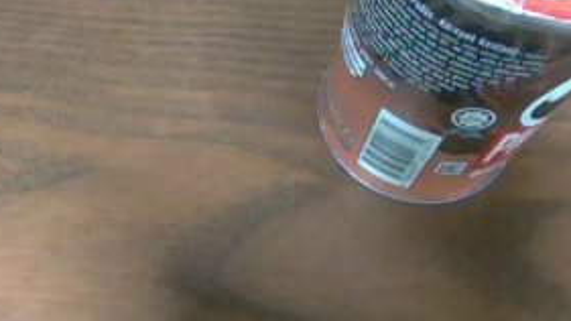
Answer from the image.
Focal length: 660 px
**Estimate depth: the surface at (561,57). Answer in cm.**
14.4 centimeters.

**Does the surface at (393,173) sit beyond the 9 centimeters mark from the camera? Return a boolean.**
True

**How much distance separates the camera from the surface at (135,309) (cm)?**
19.8 centimeters.

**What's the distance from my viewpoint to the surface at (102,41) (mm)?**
238 millimeters.

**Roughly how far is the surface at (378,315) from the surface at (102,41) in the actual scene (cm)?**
13.6 centimeters.

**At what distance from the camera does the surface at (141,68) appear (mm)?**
235 millimeters.

